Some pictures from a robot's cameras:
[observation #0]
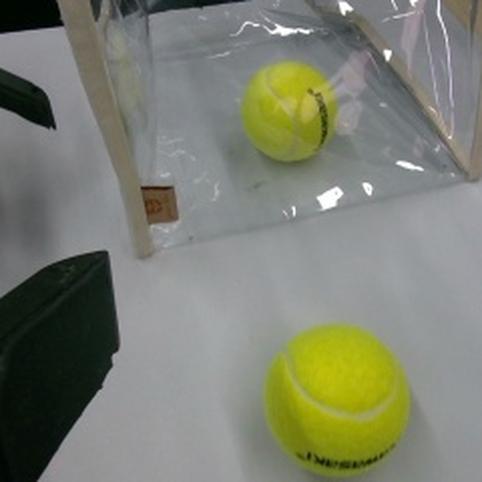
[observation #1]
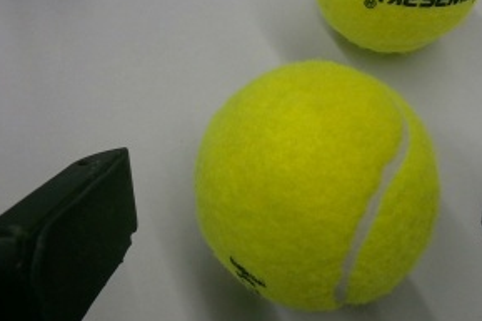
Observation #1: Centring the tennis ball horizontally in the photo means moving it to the left.
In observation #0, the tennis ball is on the right.
